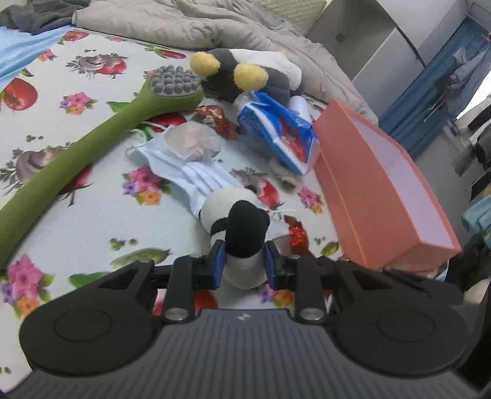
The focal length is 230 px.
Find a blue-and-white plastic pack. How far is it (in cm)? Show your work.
Location: (292, 137)
Edges: (238, 96), (316, 159)
Size in the image = sqrt((316 - 238)**2 + (159 - 96)**2) = 100 px
True size ~ 15.7 cm
Depth = focal length * true size / size in the image = 230 * 15.7 / 100 = 36.1 cm
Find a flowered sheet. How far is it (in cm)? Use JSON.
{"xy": [116, 215], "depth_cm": 20.1}
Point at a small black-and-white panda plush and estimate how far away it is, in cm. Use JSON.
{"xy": [239, 234], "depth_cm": 14.2}
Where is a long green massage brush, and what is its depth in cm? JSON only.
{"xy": [172, 89], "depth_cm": 30.3}
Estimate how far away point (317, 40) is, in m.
1.788
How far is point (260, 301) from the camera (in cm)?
21.5
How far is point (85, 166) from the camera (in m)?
0.205
